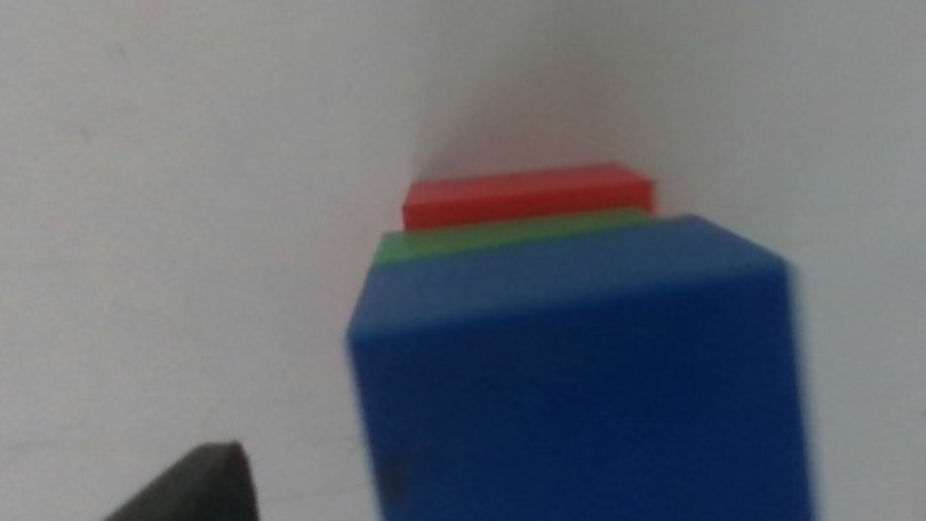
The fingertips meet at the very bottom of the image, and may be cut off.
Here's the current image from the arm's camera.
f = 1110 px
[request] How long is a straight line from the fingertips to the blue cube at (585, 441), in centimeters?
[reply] Approx. 4.3 cm
